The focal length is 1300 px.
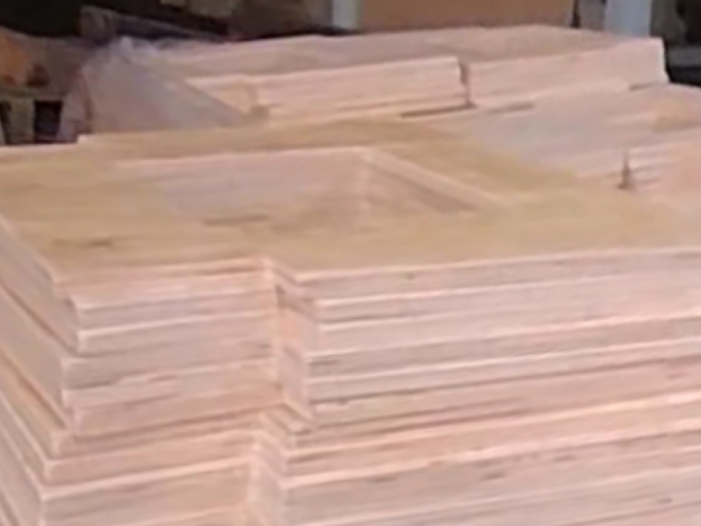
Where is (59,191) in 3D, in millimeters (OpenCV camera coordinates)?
(-202, -49, 924)

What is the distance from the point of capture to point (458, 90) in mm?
2100

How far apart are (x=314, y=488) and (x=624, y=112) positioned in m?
1.56

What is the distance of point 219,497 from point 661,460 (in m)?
0.30

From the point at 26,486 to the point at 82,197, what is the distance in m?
0.23

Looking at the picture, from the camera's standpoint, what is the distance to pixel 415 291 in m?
0.78

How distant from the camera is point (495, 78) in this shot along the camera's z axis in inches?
84.38

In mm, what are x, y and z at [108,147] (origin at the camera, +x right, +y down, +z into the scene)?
(-191, -91, 1047)

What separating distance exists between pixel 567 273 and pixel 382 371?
5.38 inches

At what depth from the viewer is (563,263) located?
810 mm

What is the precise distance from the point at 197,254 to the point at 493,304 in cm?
18.2

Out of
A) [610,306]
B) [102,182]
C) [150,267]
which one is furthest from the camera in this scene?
[102,182]

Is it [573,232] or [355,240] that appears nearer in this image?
[355,240]

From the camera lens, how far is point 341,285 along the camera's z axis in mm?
753

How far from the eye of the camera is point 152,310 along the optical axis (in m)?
0.73

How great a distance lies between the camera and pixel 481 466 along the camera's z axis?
0.81 meters

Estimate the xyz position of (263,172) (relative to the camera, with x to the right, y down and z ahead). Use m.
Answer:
(-0.071, -0.075, 1.094)

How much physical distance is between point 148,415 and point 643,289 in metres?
0.33

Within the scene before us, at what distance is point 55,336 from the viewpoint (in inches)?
29.16

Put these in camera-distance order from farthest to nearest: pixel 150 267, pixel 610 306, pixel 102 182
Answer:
1. pixel 102 182
2. pixel 610 306
3. pixel 150 267

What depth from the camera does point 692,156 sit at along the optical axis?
1875mm

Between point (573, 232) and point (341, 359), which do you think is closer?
point (341, 359)
